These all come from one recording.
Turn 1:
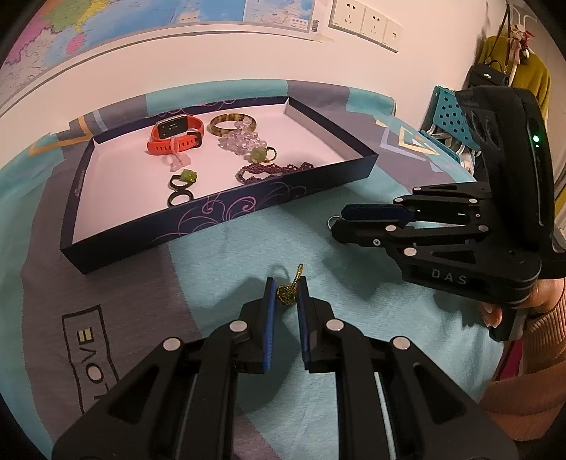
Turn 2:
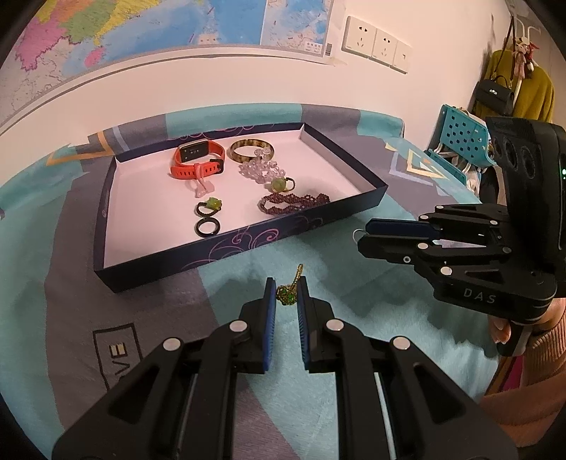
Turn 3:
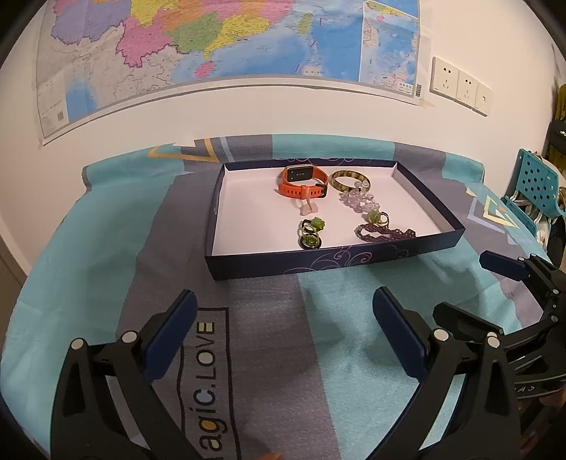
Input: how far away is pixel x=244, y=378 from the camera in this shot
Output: 4.9 in
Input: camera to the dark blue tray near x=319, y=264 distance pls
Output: 7.5 in
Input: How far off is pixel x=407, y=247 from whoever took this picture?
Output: 7.8 in
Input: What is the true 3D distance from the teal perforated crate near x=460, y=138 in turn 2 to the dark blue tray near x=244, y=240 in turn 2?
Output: 35.6 in
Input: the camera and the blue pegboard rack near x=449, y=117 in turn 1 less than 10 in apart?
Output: Nope
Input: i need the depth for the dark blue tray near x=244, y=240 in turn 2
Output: 6.6 in
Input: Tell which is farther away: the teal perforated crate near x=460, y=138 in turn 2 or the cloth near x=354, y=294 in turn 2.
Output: The teal perforated crate
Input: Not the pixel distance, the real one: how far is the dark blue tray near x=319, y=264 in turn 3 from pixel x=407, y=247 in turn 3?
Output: 3.8 in
